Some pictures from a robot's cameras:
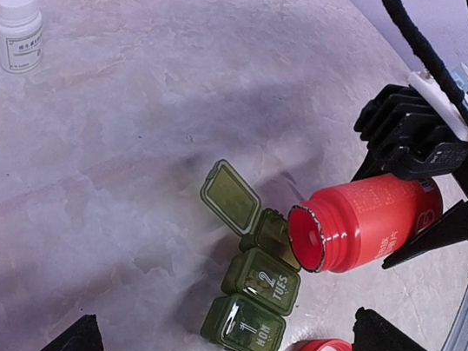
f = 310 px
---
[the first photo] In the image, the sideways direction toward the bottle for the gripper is right.
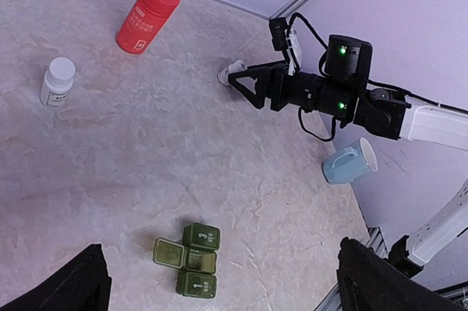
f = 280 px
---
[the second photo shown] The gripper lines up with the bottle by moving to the left.
